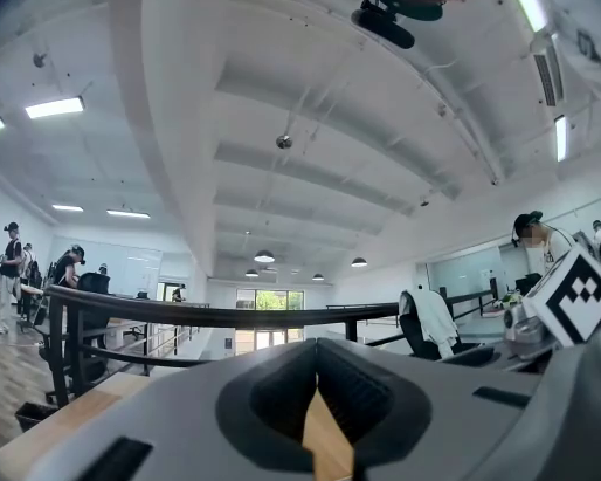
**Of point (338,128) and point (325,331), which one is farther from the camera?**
point (325,331)

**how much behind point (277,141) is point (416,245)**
about 8.7 ft

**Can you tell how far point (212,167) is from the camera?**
about 10.9 ft

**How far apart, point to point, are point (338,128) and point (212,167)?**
about 8.4 ft

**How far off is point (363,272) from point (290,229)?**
about 9.9 ft

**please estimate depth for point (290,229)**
about 19.6 ft

